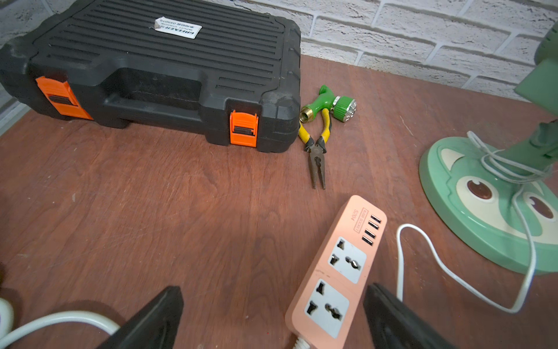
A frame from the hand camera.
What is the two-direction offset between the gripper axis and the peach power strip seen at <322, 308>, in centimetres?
It's 4.2 cm to the right and 9.0 cm down in the gripper's frame.

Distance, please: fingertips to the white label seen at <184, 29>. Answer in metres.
Approximately 0.346 m.

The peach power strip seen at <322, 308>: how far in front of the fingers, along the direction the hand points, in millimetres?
I'd say 45 mm.

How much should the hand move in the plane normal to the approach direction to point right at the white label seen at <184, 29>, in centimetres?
To center the white label seen at <184, 29> on the tool axis, the gripper moves 13.4 cm to the left and 14.0 cm up.

